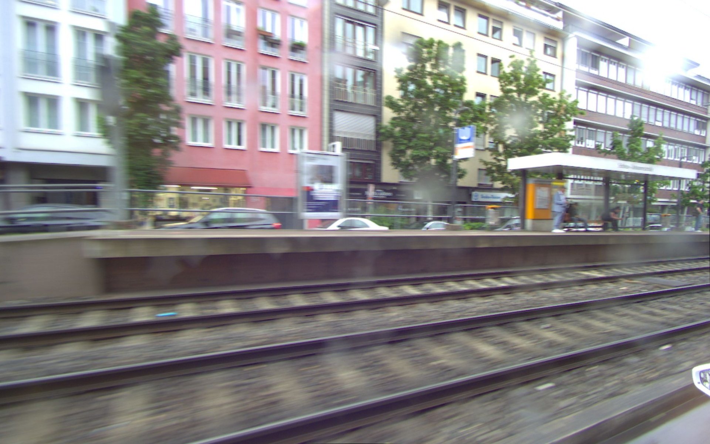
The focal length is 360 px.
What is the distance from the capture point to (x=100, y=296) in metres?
6.71

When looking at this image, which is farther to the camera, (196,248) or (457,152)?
(457,152)

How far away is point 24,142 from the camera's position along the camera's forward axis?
1496 cm

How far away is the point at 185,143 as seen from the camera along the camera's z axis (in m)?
18.0

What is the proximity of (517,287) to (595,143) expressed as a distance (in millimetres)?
31840

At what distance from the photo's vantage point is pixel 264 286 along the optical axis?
8056mm

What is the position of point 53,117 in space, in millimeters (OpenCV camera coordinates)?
(-13245, -4489, 15851)

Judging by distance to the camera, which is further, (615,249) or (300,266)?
(615,249)

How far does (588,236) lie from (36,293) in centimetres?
1553

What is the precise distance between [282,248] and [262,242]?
44cm

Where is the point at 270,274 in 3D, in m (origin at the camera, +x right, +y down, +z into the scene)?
(-2.02, 1.11, 8.45)

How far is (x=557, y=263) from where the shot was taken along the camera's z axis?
12481mm

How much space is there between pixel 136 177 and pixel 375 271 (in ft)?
33.5

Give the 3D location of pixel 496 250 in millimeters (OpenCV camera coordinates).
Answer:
(4532, 800, 11906)

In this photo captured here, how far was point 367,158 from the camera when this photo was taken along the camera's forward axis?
911 inches

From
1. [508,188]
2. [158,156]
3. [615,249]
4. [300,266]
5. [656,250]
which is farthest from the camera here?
[508,188]

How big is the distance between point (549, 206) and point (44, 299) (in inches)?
599

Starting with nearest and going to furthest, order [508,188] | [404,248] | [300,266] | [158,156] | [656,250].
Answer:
1. [300,266]
2. [404,248]
3. [158,156]
4. [656,250]
5. [508,188]

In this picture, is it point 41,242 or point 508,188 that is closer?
point 41,242

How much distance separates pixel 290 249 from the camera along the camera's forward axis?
7965 millimetres

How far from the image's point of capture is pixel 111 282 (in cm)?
705

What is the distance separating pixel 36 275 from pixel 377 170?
61.9 ft

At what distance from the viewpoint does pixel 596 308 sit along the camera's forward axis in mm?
6571
